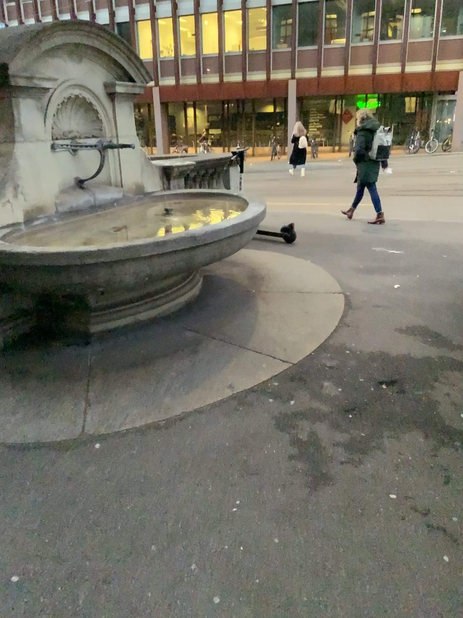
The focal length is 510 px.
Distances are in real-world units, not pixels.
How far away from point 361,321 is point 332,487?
2.02m

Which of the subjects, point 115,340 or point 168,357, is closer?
point 168,357

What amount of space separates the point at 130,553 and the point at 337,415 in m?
1.30

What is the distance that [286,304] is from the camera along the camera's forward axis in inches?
170

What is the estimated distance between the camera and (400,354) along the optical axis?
3.40m

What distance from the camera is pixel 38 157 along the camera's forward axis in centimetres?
382

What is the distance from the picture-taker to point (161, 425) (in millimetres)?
2650

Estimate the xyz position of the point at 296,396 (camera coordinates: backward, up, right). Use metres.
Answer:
(-2.92, -0.53, 0.38)

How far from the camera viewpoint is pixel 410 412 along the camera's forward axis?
2703 millimetres

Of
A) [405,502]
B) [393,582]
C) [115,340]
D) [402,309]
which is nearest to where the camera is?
[393,582]

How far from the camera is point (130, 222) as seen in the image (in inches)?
172

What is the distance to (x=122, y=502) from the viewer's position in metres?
2.11

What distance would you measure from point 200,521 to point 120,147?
3.76 m

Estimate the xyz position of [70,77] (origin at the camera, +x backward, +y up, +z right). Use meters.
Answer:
(-4.00, 1.75, -1.25)

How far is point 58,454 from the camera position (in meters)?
2.43

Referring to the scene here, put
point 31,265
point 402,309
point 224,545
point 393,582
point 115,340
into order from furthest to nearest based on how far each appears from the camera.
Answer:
point 402,309
point 115,340
point 31,265
point 224,545
point 393,582

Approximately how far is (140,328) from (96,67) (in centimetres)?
223

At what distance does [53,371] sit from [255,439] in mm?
1458

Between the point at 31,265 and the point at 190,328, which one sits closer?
the point at 31,265

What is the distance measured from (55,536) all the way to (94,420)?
0.81m

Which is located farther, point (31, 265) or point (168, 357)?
point (168, 357)

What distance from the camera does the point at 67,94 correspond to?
4.03m

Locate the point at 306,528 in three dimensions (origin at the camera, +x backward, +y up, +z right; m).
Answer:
(-1.94, -0.86, 0.29)
